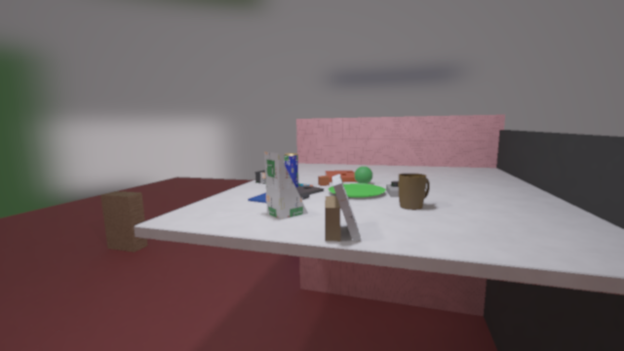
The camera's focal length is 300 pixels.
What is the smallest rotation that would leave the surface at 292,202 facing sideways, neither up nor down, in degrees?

0

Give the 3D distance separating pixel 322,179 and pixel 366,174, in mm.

172

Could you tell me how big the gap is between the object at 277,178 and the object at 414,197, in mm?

265

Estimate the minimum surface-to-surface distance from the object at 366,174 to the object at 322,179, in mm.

102

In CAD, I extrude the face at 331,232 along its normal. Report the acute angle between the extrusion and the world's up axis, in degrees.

90

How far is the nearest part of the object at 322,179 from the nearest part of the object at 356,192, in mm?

66

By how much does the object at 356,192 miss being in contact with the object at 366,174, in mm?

31

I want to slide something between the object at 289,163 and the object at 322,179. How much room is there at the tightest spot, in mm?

89

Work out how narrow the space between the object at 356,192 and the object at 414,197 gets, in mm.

94

